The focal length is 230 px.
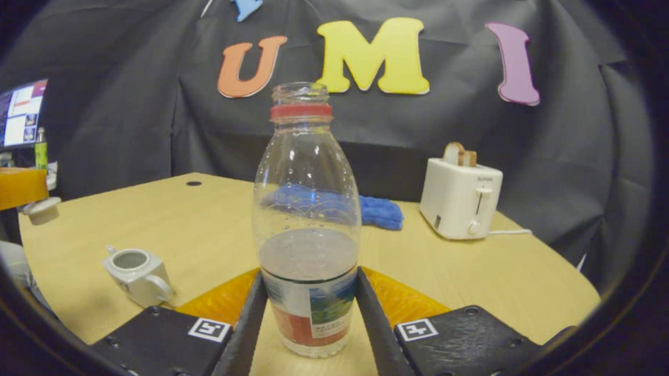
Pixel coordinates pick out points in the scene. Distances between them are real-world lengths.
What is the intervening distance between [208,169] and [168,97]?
1.870 feet

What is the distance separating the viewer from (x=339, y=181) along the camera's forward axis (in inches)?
4.12

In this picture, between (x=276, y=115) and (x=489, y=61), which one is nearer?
(x=276, y=115)

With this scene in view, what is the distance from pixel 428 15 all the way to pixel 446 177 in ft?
2.041

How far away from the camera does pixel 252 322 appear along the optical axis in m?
0.086

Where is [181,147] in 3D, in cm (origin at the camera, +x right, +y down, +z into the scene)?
(-78.6, -22.4, 95.7)

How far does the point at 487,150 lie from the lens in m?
0.535

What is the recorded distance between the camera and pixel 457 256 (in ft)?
1.164

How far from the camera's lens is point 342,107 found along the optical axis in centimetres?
65.1

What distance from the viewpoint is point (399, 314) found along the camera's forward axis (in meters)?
0.088

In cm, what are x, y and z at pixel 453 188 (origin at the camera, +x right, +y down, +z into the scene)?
(23.4, 0.5, 40.2)

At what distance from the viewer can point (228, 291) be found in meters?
0.101

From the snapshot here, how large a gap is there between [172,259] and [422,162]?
643 millimetres

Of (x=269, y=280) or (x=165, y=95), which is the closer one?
(x=269, y=280)

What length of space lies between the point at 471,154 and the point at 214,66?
3.664 feet

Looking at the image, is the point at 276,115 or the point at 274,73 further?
the point at 274,73

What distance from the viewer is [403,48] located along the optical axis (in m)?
0.549
